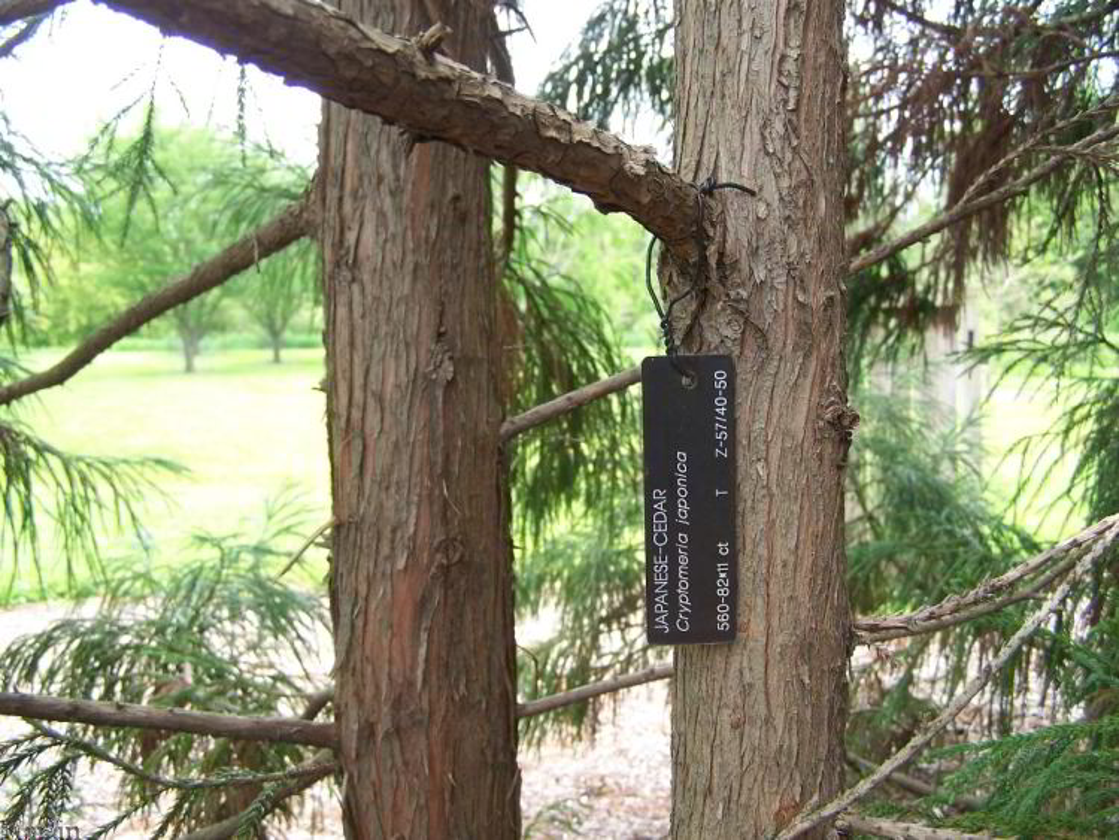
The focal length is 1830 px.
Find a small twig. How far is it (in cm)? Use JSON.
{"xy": [569, 402], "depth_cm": 85.9}
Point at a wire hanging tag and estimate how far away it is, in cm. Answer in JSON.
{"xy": [687, 479], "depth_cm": 65.7}
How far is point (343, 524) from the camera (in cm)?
83.6
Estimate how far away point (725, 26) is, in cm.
66.1
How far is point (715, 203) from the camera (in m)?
0.651
